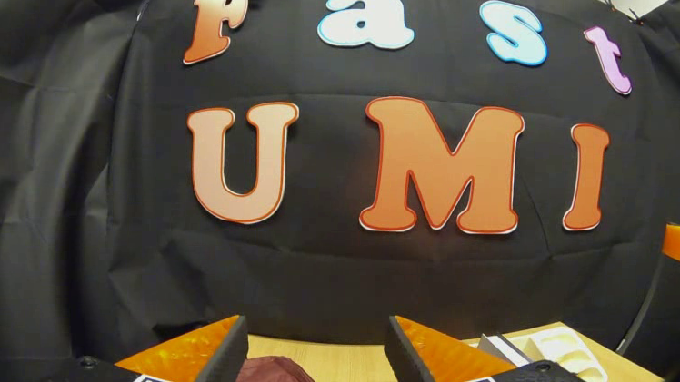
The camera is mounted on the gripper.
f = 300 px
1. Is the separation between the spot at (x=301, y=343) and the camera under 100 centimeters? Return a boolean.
true
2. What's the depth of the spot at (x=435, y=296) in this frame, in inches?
23.0 inches
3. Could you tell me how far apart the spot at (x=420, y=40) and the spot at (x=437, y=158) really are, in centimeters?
29.4 centimeters
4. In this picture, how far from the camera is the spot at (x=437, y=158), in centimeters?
52.8 centimeters
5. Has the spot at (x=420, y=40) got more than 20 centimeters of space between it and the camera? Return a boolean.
true
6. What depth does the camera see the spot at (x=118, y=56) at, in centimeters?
61.5 centimeters
